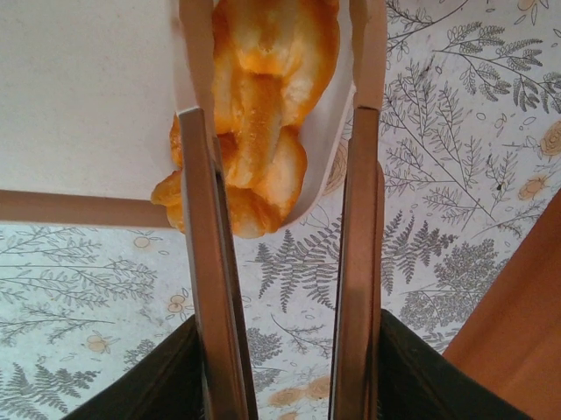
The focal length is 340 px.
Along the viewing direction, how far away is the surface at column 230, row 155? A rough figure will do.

Its depth is about 156mm.

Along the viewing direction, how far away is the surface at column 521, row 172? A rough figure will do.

Its depth is about 243mm.

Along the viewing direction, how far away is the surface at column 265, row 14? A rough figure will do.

Its depth is about 127mm.

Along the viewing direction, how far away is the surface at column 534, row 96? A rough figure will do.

Its depth is about 211mm.

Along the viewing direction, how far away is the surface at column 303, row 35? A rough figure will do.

Its depth is about 134mm.

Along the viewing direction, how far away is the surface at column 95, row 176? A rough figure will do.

Its depth is about 169mm.

